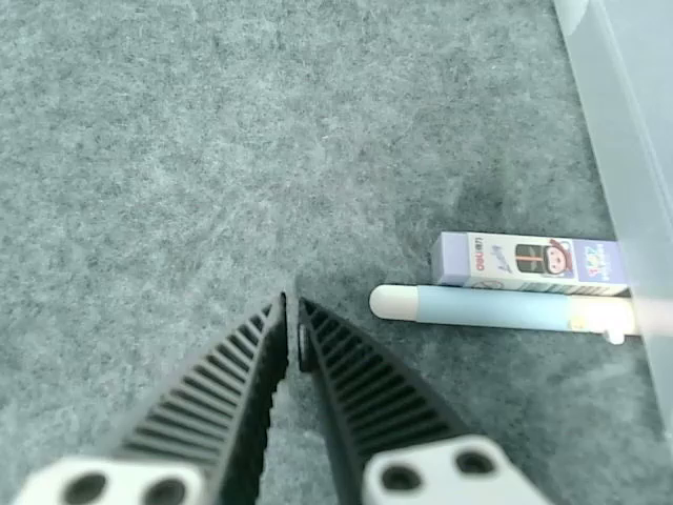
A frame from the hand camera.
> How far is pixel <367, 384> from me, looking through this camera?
~9.9cm
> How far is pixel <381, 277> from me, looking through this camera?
~17.4cm
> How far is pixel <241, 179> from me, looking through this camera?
~18.5cm
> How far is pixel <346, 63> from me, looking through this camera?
~20.2cm
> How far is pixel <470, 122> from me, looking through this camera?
~19.4cm
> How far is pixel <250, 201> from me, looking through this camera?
~18.3cm
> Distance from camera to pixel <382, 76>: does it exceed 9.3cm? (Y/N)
Y
